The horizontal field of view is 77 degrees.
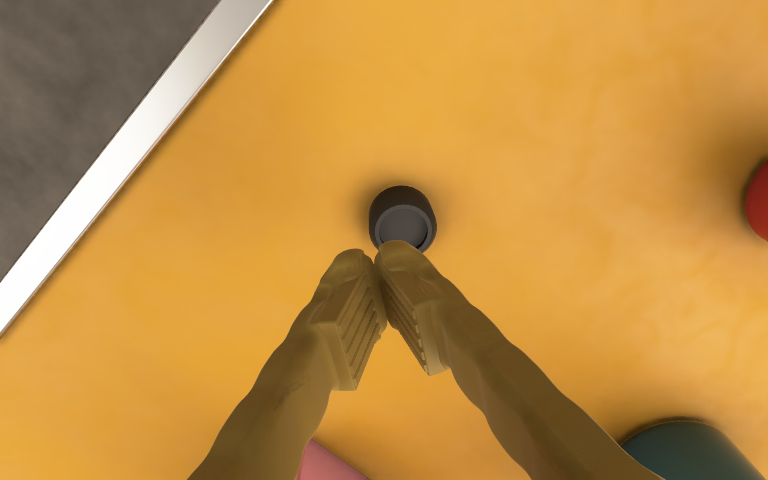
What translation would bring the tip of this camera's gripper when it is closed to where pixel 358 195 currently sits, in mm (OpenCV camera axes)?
(-12, -39, 75)

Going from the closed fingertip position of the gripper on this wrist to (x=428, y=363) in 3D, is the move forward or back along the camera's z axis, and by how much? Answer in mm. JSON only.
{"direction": "back", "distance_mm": 36}

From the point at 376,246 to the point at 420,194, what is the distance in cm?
3.5

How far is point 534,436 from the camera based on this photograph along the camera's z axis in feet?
0.294

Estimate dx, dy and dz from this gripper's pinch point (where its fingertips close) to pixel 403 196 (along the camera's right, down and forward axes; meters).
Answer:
(0.011, -0.037, 0.057)

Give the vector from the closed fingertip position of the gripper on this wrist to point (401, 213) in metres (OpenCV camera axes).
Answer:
(0.010, -0.029, 0.060)

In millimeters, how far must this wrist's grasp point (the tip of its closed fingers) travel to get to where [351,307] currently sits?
33

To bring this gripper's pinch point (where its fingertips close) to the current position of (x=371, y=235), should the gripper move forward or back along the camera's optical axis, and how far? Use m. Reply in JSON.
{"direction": "forward", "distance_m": 0.063}

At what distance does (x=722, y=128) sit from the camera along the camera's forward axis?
0.799ft

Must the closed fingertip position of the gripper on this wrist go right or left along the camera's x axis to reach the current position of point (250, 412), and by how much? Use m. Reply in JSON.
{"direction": "left", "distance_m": 0.029}

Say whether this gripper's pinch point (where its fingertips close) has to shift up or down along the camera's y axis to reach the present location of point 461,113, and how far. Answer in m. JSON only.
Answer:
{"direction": "up", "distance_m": 0.078}

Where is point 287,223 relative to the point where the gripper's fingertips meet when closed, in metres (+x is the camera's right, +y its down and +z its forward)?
(-0.050, -0.024, 0.080)

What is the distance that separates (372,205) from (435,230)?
0.035 m

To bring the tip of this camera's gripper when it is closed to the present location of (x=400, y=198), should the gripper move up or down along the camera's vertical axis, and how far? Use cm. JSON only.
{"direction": "up", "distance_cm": 3.6}

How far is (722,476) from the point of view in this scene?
27.2 cm

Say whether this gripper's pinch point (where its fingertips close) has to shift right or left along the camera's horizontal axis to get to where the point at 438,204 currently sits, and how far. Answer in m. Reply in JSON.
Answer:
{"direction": "right", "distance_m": 0.030}

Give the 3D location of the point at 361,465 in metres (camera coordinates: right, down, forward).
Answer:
(-0.015, 0.151, 0.324)

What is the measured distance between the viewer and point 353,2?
8.51 inches

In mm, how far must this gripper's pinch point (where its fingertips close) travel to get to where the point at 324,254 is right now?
93

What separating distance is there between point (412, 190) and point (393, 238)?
26 millimetres
